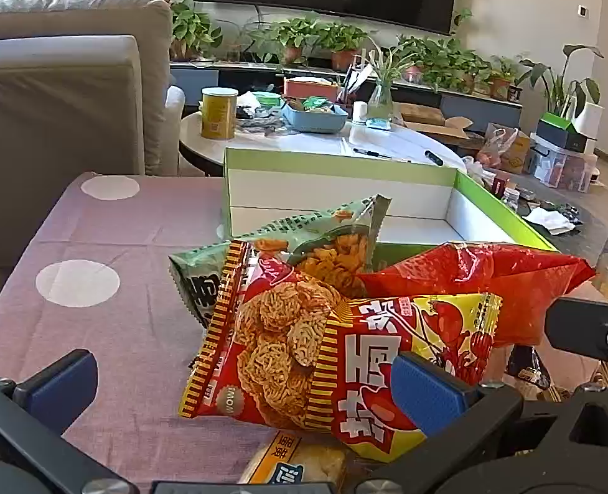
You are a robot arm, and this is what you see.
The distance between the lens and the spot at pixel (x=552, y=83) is 2.81m.
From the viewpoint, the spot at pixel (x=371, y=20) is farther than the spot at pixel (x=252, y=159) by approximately 2.05m.
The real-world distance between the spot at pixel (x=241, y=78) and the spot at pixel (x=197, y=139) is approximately 1.46m.
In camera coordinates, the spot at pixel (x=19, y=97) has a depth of 0.51m.
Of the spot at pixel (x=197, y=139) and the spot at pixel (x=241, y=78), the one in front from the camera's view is the spot at pixel (x=197, y=139).
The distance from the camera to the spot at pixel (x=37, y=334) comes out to 0.28m.
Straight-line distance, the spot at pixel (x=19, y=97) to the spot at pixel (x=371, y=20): 2.46m.
